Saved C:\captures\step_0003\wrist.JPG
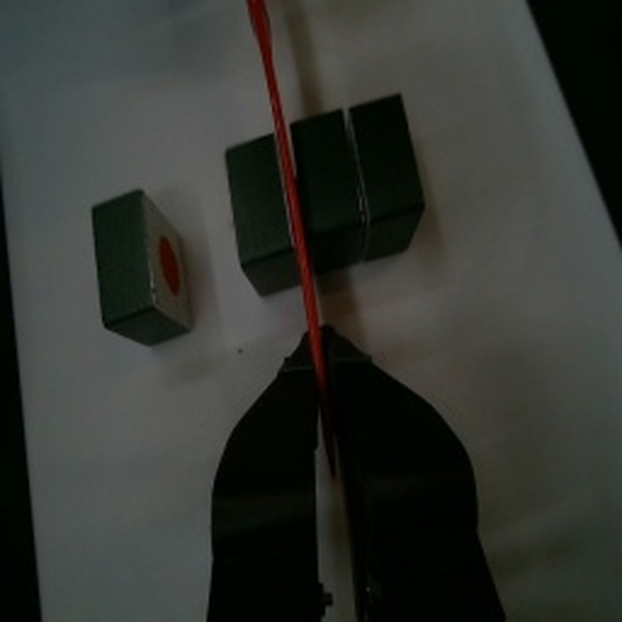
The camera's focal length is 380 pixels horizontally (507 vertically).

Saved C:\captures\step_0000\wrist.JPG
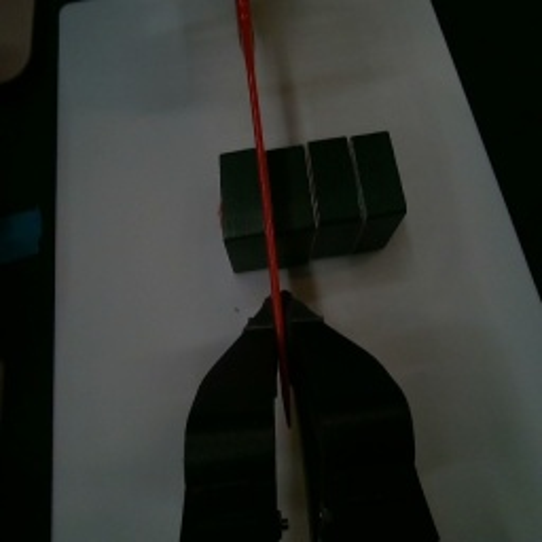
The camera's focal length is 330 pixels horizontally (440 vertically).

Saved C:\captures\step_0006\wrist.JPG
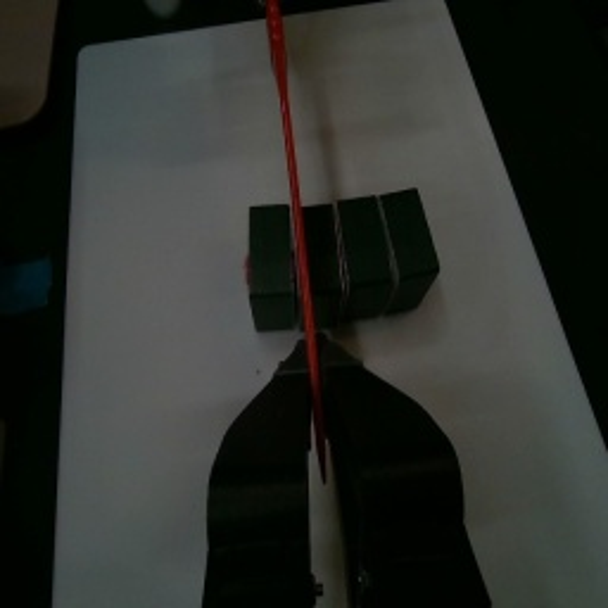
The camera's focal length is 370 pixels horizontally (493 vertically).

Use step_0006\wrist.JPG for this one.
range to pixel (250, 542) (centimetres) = 7
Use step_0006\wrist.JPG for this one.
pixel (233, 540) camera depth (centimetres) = 7
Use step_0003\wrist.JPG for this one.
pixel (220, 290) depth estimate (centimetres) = 16
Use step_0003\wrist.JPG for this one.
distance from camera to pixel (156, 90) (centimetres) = 17
